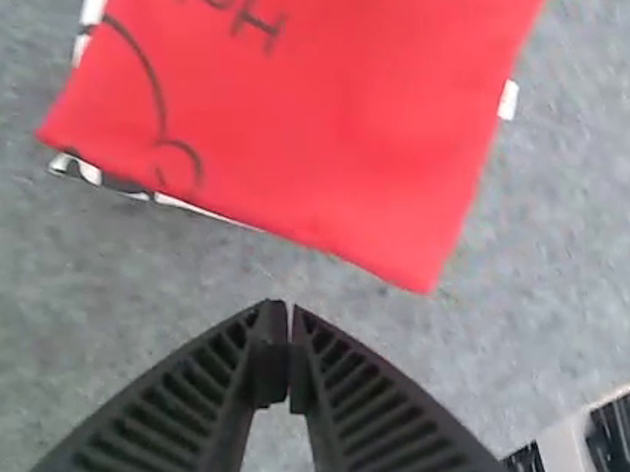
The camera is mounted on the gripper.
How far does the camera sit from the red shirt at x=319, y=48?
0.245m
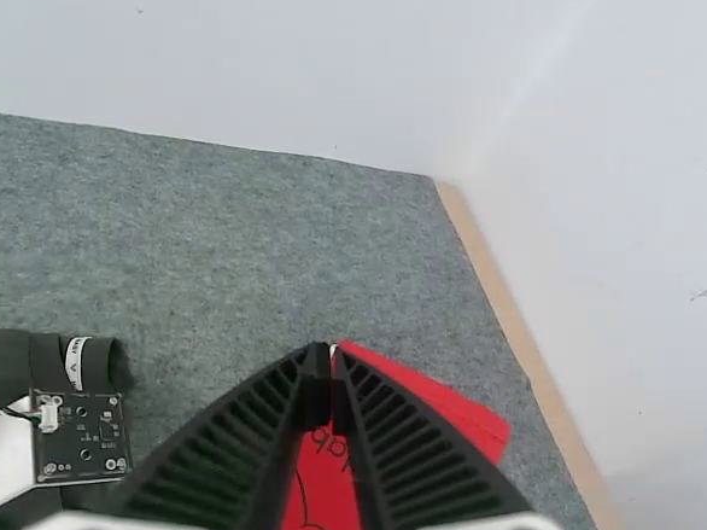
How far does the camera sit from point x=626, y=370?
0.529m
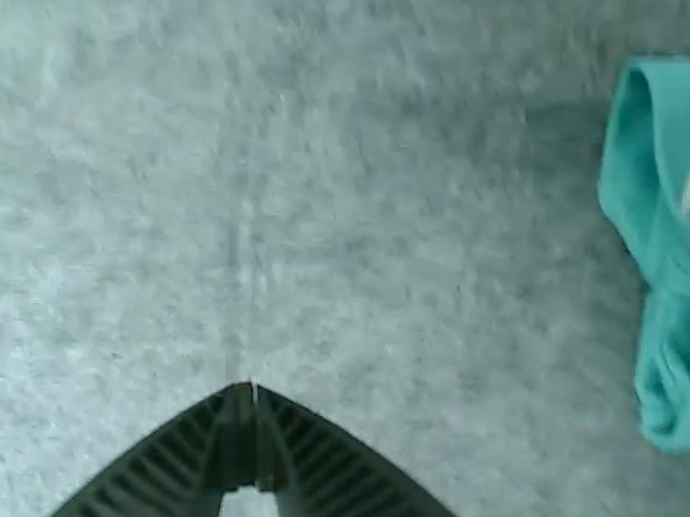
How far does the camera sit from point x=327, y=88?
0.187m
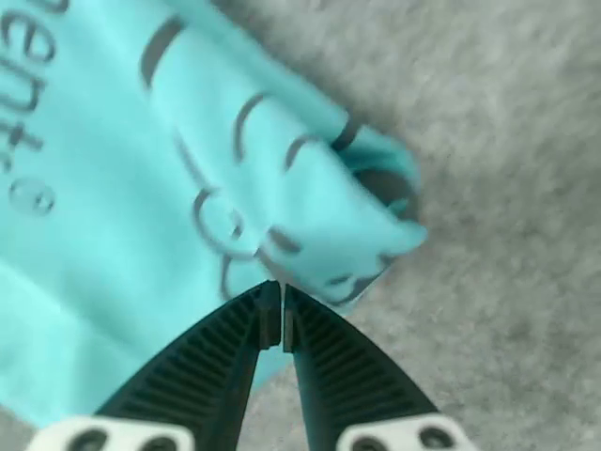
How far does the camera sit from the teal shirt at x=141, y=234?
0.149m
